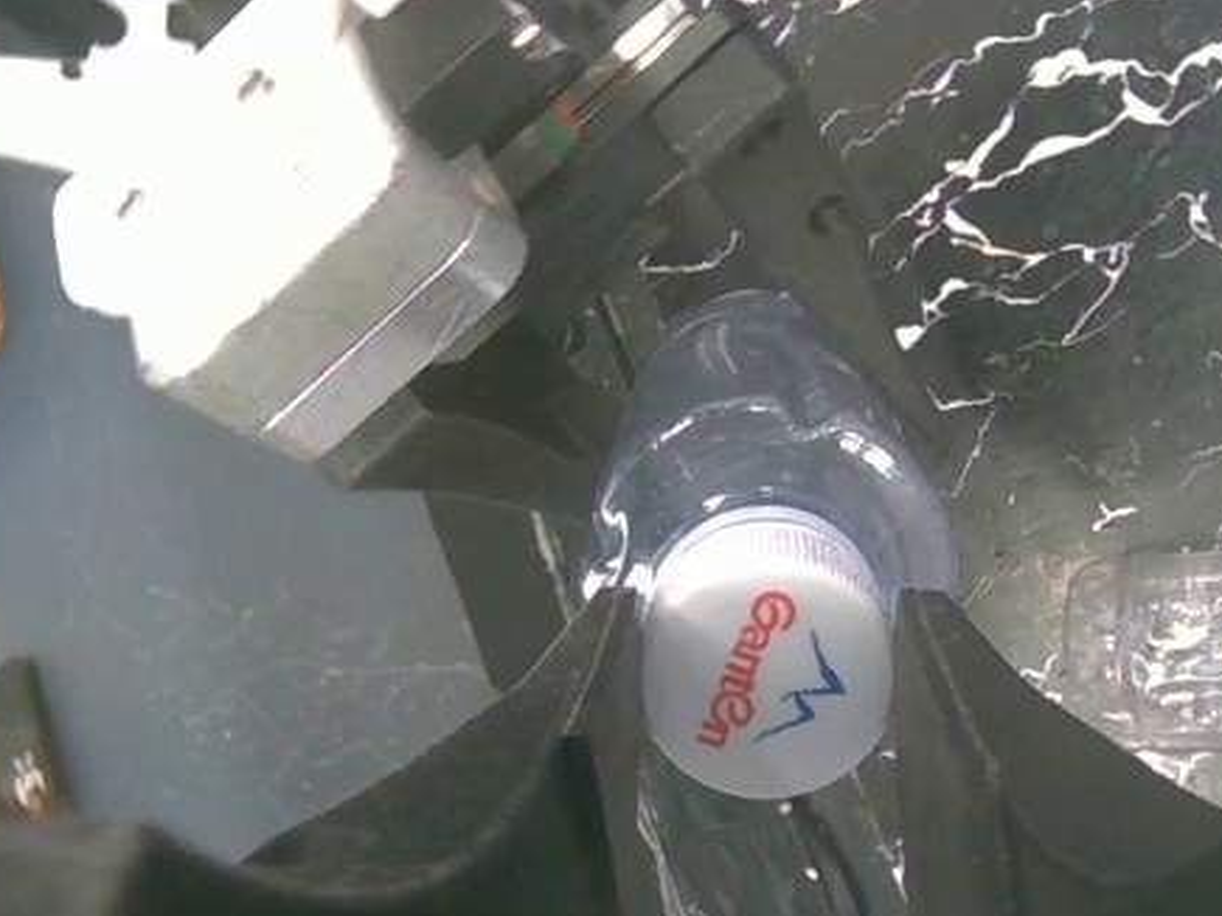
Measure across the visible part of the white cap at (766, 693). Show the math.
Physical size: about 3.5 cm
Endpoints: (766, 507), (766, 796)
Apparent size = 796 - 507 = 289 px
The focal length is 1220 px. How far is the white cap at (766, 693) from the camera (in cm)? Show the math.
Depth = focal length * physical size / apparent size = 1220 * 3.5 / 289 = 14.8 cm
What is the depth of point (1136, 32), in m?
0.424
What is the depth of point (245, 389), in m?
0.141
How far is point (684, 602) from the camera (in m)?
0.136
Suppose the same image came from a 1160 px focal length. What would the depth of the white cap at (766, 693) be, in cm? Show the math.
Depth = focal length * physical size / apparent size = 1160 * 3.5 / 289 = 14.0 cm
